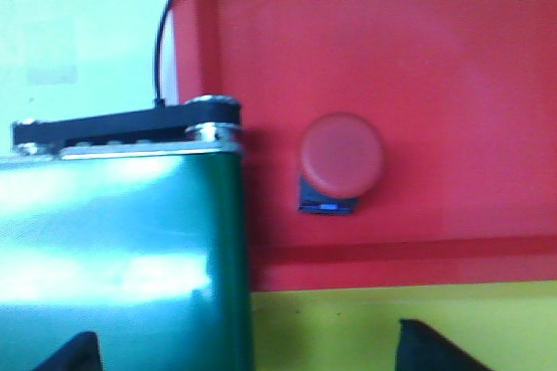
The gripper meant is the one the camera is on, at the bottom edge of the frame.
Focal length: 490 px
To bring the tool in line with the red button @ (342, 155), nudge it right.
The red tray @ (461, 84) lies at roughly 0.30 meters from the camera.
To be level with the red button @ (342, 155), the gripper must still advance 0.11 meters.
With the gripper as reference, the red tray @ (461, 84) sits to the right.
